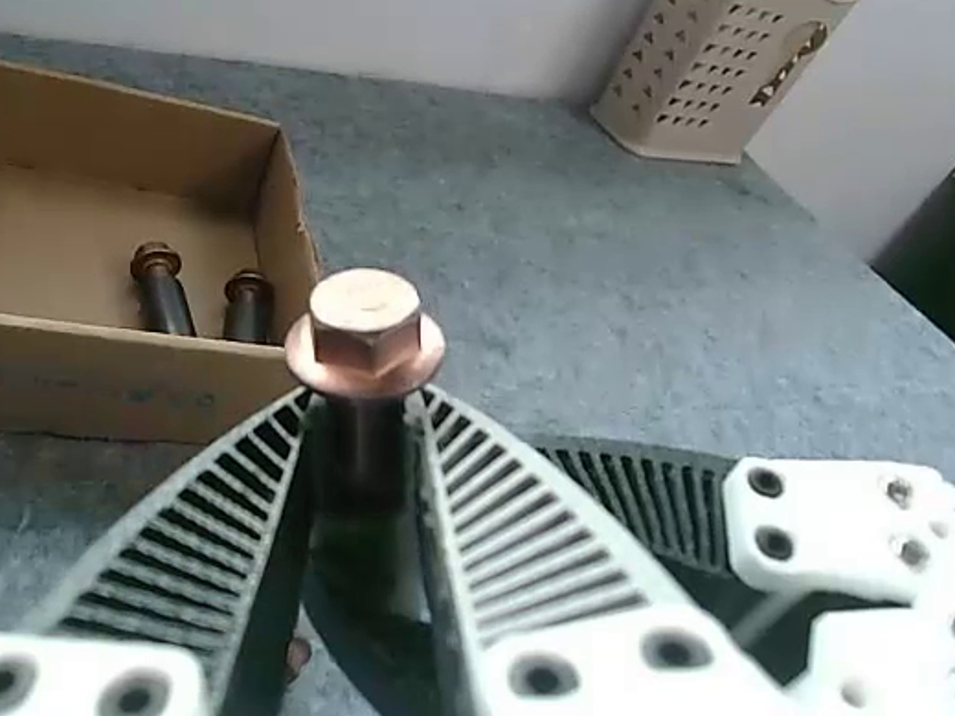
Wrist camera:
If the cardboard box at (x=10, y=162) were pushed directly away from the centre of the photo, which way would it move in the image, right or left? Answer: left
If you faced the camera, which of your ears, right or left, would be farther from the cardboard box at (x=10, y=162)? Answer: left
